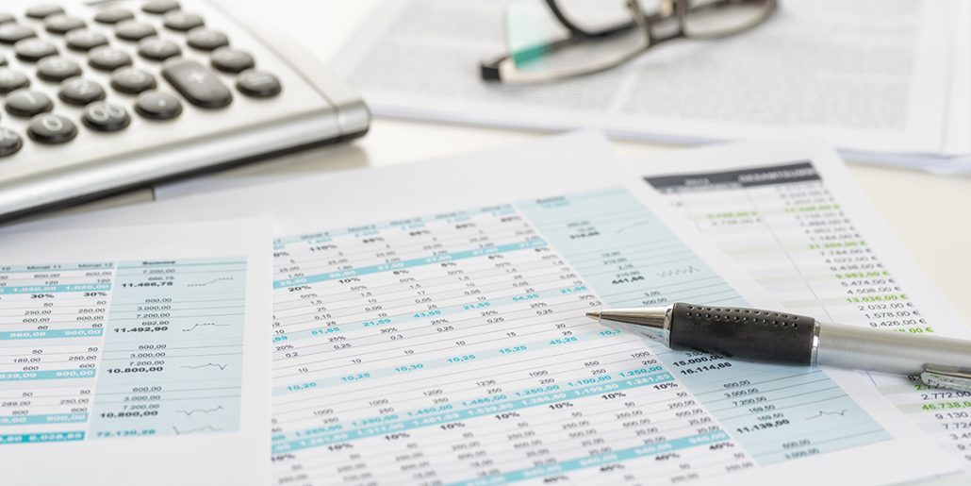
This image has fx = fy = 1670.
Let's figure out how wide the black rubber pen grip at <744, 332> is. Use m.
0.011 m.
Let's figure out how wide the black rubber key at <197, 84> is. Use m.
0.010 m.
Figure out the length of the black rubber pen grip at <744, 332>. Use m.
0.032 m.
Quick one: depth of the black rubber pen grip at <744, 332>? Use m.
0.381 m.
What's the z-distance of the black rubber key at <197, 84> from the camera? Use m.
0.464 m.
